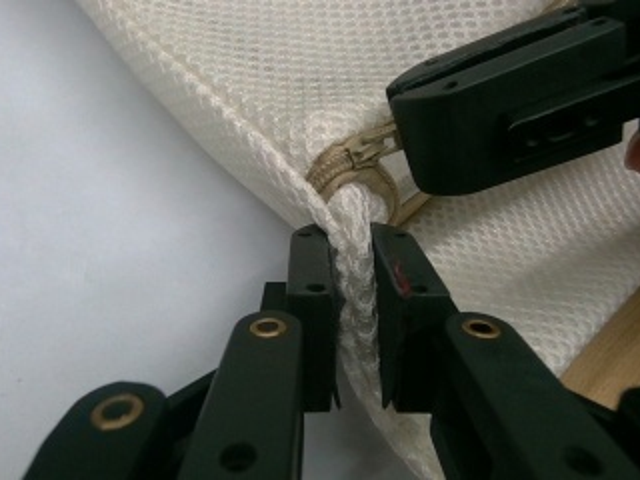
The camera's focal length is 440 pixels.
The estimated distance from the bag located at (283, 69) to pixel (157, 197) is 72 mm.
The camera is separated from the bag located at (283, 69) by 167 mm.
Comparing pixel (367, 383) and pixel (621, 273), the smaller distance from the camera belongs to pixel (367, 383).
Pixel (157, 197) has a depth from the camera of 135 mm.
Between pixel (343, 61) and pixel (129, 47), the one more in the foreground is pixel (129, 47).
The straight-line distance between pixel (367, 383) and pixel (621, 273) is 97 mm.
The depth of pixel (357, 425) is 97 mm.
